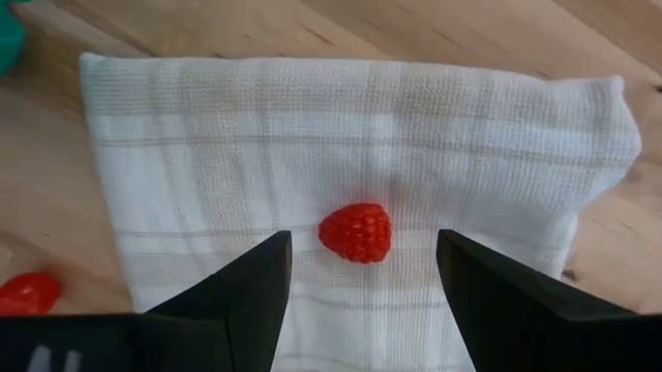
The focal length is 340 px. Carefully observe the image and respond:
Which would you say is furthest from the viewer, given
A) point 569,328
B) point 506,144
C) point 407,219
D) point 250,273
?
point 407,219

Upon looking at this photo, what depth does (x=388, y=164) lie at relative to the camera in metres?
0.12

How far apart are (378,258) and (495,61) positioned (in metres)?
0.09

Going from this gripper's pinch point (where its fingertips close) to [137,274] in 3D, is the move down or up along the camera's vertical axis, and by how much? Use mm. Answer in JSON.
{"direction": "down", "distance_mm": 20}

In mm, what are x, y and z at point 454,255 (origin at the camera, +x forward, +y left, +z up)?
(91, -32, -19)

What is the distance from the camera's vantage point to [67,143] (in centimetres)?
15.2

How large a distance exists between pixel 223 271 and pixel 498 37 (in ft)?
0.41

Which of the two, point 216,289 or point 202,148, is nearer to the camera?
point 216,289

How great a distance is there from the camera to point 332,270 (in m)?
0.14

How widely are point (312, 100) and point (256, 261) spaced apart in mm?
61

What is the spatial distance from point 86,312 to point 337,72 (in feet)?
0.68

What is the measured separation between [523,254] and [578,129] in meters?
0.06

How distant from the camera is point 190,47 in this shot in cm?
13.5

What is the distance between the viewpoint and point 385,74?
0.11 metres

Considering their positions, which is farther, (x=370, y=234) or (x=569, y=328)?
(x=370, y=234)

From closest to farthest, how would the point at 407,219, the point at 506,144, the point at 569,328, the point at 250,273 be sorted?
1. the point at 569,328
2. the point at 250,273
3. the point at 506,144
4. the point at 407,219

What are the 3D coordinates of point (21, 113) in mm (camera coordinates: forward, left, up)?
(148, 141, 33)

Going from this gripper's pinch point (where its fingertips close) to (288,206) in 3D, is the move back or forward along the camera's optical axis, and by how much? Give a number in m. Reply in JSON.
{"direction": "forward", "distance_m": 0.024}

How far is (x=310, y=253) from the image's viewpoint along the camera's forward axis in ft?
0.46

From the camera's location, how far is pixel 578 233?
157 mm

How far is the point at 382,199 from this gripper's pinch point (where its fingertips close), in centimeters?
2.6

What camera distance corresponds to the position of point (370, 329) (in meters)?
0.15

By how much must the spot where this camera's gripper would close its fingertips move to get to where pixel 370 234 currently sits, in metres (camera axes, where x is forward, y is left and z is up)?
(0.015, -0.002, 0.001)

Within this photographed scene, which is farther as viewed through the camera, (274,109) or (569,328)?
(274,109)

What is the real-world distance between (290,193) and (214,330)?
0.263 ft

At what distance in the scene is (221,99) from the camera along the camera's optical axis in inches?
4.59

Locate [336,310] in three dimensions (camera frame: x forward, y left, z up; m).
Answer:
(0.153, 0.000, -0.056)
